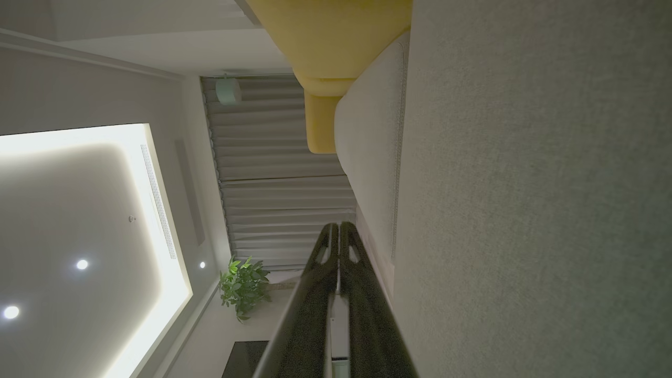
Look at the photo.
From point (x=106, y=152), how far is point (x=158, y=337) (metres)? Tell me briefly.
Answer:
A straight line from point (x=106, y=152) to point (x=158, y=337) would be 1.93 meters long.
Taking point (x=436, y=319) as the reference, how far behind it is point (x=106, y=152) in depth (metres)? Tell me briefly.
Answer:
From the viewpoint, point (x=106, y=152) is farther than point (x=436, y=319) by approximately 1.85 meters.
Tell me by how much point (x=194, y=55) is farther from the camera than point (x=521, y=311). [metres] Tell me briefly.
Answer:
Point (x=194, y=55) is more remote from the camera than point (x=521, y=311) by 2.01 meters.
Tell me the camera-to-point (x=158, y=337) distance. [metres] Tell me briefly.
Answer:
The z-distance from the camera to point (x=158, y=337) is 2.69 meters.
